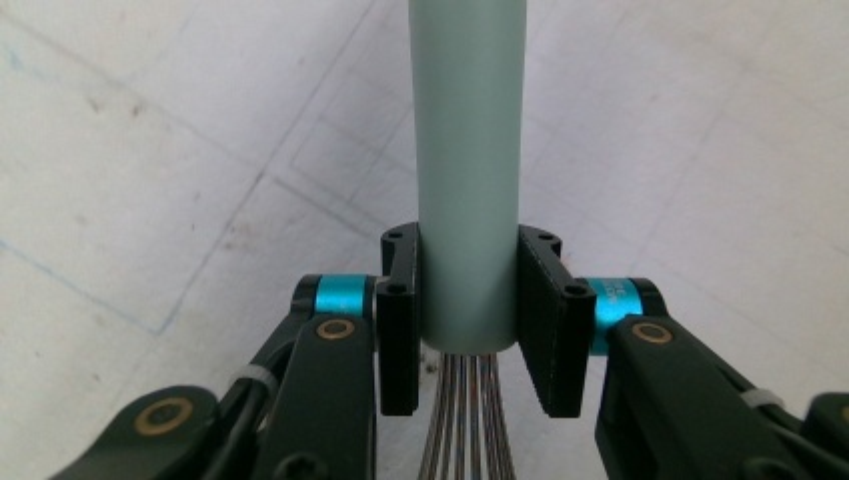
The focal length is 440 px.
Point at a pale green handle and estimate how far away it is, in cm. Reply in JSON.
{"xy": [467, 33], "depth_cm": 8.1}
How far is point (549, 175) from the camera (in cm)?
14.7
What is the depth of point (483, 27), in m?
0.080
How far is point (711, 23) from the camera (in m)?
0.153
